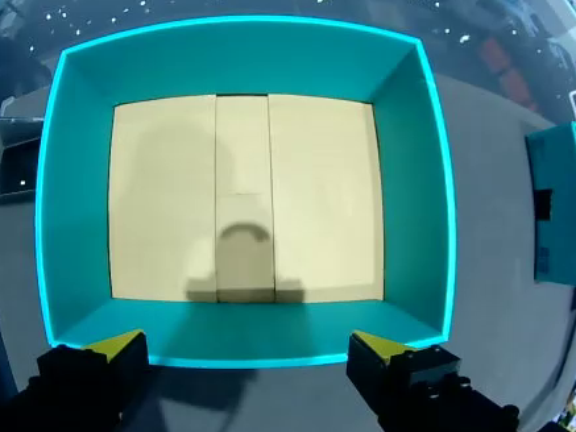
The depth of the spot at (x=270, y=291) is 13 inches.
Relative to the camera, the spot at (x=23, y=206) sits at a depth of 11 inches.
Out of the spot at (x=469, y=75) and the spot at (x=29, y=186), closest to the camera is the spot at (x=29, y=186).
